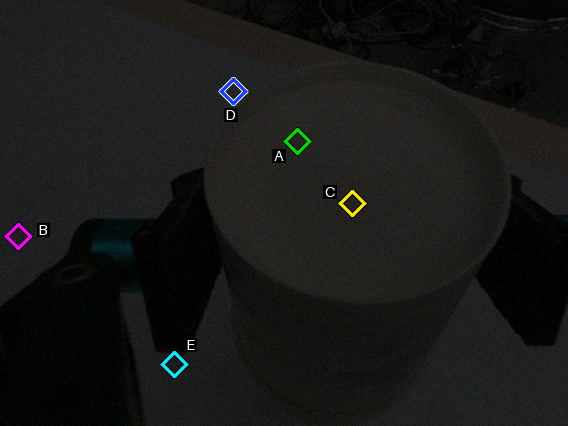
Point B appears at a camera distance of 29 centimetres.
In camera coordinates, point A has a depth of 9 centimetres.
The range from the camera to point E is 23 centimetres.
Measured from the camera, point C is 8 centimetres away.
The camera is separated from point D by 36 centimetres.
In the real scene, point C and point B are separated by 29 centimetres, point to point.
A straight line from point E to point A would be 19 centimetres long.
